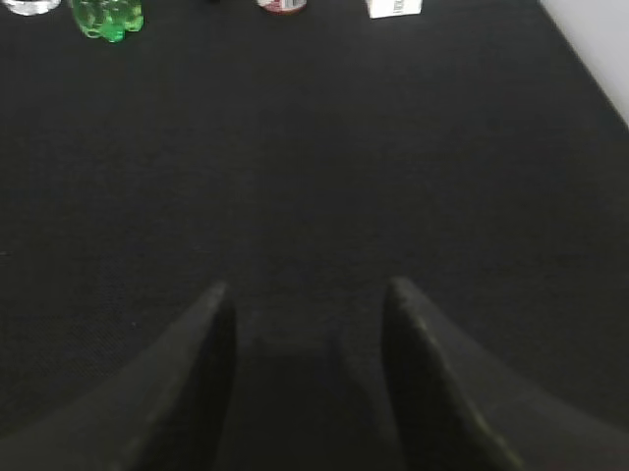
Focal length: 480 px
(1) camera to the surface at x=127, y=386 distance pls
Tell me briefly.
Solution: The depth at the surface at x=127, y=386 is 7.7 cm.
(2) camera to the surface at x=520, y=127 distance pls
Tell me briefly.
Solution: The depth at the surface at x=520, y=127 is 35.7 cm.
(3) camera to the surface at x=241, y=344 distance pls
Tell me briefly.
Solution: The depth at the surface at x=241, y=344 is 26.6 cm.
